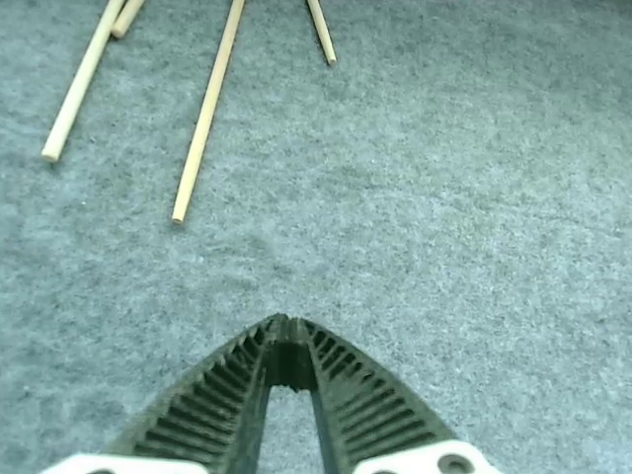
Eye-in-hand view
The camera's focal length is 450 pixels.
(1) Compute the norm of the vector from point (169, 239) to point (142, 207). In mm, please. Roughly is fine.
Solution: About 18 mm
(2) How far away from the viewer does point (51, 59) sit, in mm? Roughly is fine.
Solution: About 205 mm
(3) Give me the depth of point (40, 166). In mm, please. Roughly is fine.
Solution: About 184 mm
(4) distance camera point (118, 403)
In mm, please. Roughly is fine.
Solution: About 155 mm
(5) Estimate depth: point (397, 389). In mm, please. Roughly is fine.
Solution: About 94 mm
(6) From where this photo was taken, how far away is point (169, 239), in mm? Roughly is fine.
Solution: About 185 mm
